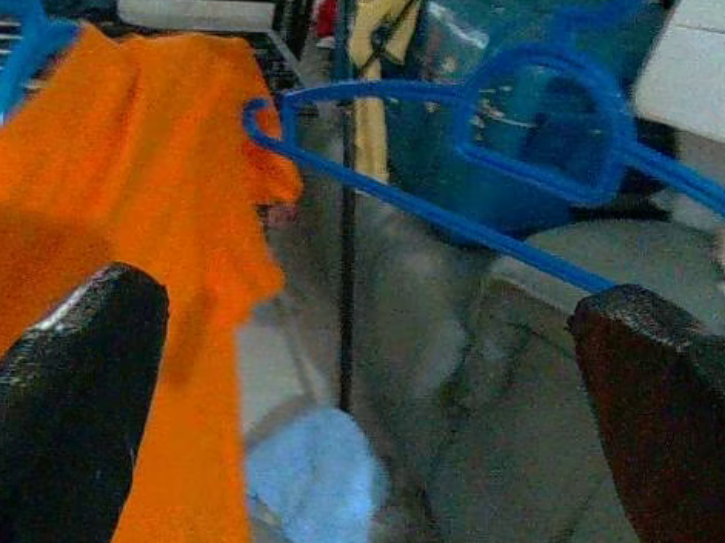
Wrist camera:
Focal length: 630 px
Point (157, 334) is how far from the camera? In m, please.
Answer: 0.093
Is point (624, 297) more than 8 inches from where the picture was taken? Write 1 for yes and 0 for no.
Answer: 0
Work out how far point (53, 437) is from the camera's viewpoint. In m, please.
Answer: 0.062
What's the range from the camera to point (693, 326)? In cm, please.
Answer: 8.4
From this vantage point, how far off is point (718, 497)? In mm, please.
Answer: 72
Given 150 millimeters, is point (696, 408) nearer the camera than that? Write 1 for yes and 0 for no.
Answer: 1
